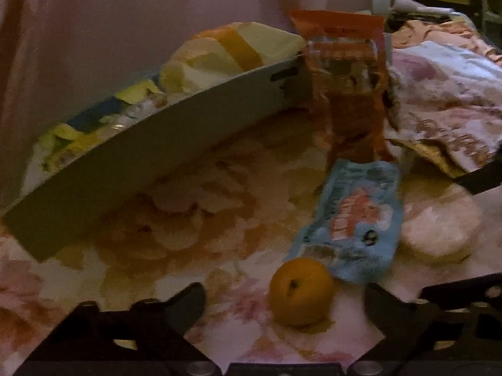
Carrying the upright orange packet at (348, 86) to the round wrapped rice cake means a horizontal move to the right in the frame.
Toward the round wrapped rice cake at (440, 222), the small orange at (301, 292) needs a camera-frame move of 8.7 cm to the right, 3.4 cm up and 2.0 cm forward.
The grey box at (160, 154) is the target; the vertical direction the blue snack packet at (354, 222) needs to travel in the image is up.
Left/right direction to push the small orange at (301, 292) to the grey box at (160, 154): left.
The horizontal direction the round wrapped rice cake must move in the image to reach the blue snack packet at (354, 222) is left.
